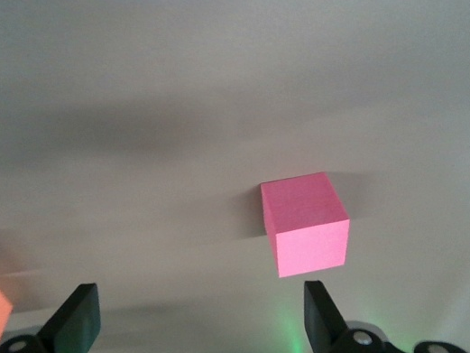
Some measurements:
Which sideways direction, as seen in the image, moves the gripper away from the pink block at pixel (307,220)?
left
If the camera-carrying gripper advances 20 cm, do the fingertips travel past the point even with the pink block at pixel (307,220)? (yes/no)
yes
